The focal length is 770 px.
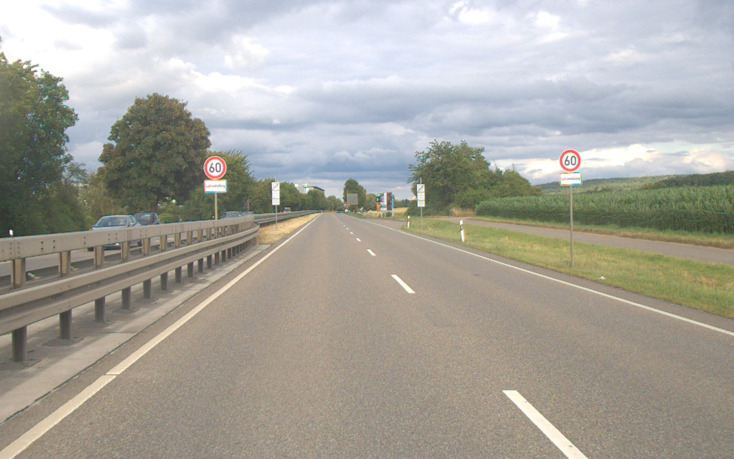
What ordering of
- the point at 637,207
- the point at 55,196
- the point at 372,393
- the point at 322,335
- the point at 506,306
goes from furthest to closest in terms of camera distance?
1. the point at 55,196
2. the point at 637,207
3. the point at 506,306
4. the point at 322,335
5. the point at 372,393

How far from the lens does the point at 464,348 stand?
863cm

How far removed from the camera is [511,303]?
504 inches

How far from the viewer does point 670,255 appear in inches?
943

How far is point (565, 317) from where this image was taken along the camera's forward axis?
11.2 meters

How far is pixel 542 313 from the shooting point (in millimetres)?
11489

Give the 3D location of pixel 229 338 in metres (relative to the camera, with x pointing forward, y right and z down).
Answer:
(9.18, -1.63, 1.22)

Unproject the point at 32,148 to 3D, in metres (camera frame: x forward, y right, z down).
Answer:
(46.80, -20.42, -4.72)

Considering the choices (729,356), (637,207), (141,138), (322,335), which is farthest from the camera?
(141,138)

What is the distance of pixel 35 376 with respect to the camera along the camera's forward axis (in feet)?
23.0

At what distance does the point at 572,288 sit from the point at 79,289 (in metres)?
9.86

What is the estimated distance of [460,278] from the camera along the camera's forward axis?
17.6 m

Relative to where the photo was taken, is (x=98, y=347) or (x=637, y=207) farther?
(x=637, y=207)

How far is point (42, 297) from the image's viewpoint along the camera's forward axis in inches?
275

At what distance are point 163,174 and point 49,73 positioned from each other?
101ft

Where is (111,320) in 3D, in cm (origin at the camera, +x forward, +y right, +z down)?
(1039, -343, 116)

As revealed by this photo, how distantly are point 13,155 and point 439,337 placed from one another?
37387 mm

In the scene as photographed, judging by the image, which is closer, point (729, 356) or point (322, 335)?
point (729, 356)

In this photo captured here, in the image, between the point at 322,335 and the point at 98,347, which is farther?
the point at 322,335

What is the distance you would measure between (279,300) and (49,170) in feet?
125

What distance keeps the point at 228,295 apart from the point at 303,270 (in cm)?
595

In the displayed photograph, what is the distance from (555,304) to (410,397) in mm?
6902

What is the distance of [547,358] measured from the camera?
26.5 ft
